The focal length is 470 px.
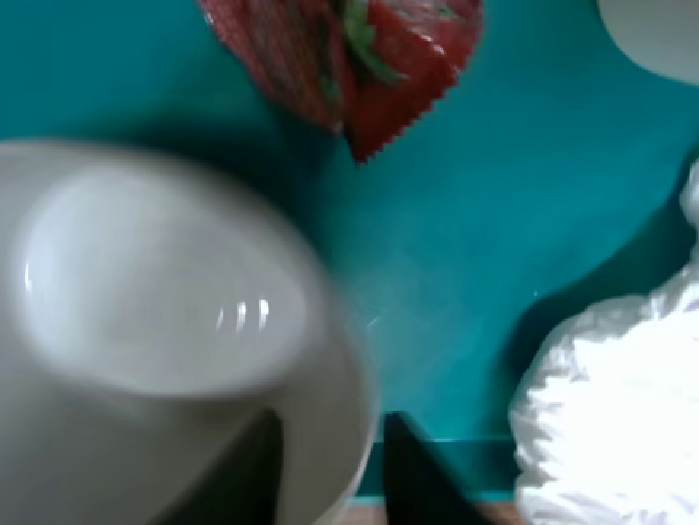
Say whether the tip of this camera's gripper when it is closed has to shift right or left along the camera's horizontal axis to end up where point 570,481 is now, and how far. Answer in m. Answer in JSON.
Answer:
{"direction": "right", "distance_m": 0.063}

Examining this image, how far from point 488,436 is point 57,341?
14.7cm

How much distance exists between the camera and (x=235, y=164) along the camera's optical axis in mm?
131

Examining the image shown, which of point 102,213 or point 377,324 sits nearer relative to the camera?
point 102,213

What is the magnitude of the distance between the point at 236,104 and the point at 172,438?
0.105 m

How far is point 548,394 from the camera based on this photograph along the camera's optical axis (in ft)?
0.439

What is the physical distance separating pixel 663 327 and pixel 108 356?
6.24 inches

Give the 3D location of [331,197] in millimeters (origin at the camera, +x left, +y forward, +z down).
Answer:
(5, 136, -19)

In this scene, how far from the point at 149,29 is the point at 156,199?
4.3 centimetres

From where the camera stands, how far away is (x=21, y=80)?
121mm

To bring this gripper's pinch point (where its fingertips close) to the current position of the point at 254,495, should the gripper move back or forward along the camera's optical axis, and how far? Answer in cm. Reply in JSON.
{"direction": "back", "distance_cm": 3.0}

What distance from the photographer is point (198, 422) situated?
15.2 cm

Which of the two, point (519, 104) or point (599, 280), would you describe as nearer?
point (519, 104)

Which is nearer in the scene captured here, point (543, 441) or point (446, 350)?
point (543, 441)

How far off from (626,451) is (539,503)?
0.090 feet

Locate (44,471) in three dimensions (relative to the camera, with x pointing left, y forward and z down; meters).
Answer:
(0.086, 0.129, 0.059)

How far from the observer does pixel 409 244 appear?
14.2 centimetres

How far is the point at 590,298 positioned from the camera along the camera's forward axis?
0.151 meters

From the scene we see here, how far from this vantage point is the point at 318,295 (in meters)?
0.142

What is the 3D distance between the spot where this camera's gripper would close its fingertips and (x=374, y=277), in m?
0.060

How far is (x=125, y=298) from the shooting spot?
0.137 m

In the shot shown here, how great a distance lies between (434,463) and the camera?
0.071m

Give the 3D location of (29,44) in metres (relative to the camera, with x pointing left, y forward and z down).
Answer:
(0.082, 0.118, -0.056)

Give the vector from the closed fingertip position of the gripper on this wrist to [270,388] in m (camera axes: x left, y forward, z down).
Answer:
(0.021, 0.053, 0.006)

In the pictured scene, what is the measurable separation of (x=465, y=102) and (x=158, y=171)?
0.278ft
